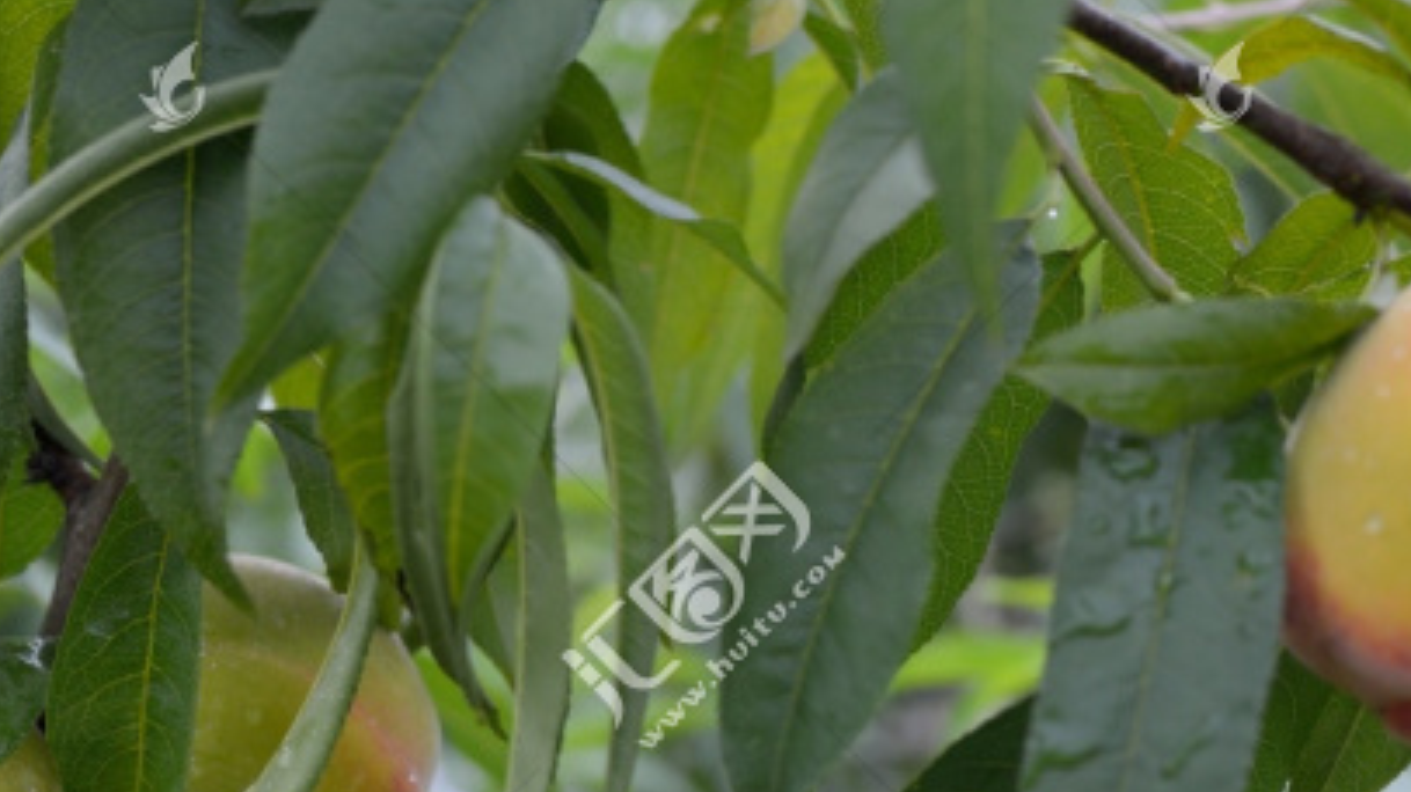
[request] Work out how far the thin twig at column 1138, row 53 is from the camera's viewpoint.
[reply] 0.426 m
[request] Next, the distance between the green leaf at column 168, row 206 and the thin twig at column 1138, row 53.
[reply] 0.134 m
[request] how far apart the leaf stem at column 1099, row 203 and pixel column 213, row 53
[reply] 0.116 m
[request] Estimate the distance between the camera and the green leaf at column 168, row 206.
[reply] 0.392 m
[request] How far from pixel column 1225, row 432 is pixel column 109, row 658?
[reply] 0.152 m
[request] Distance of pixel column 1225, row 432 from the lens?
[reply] 0.379 m
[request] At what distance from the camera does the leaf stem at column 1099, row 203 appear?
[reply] 0.407 m
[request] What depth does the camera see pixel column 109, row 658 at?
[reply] 0.420 m
